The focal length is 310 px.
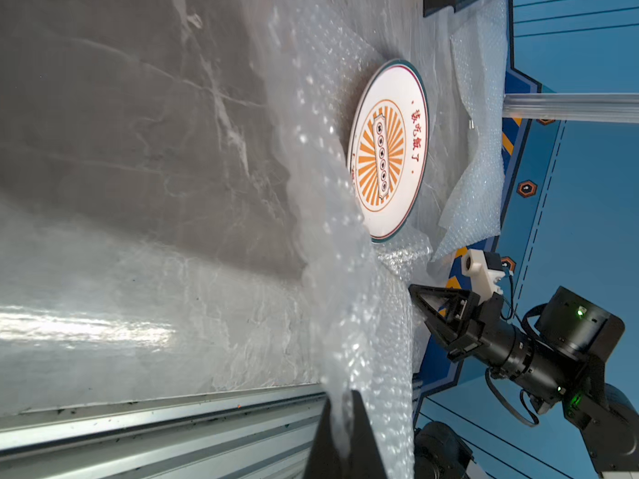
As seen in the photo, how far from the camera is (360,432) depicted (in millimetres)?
75

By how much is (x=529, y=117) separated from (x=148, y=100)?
0.921 metres

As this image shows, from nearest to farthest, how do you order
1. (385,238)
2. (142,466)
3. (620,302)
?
(142,466) → (385,238) → (620,302)

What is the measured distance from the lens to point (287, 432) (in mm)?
326

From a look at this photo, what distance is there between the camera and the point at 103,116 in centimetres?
14.7

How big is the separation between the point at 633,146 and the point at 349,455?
93.9 cm

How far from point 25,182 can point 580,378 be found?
0.483 meters

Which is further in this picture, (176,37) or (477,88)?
(477,88)

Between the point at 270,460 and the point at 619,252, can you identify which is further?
the point at 619,252

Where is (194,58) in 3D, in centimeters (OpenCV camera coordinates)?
(-6.6, -9.1, 17.0)

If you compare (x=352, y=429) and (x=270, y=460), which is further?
(x=270, y=460)

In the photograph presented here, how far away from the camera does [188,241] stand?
0.632ft

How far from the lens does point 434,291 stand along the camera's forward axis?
400 millimetres

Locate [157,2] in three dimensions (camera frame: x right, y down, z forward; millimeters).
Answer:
(-76, -106, 151)

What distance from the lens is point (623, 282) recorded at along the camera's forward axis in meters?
0.586

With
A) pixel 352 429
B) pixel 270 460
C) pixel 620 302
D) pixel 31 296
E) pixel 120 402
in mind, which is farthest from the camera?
pixel 620 302

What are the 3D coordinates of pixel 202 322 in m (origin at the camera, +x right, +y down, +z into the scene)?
(-0.076, 0.052, 0.214)

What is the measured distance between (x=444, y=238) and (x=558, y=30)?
0.478 metres

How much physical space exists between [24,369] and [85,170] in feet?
0.285

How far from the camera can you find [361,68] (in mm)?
281

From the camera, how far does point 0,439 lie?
151mm

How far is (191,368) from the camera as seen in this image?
216mm

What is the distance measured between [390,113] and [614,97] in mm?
712
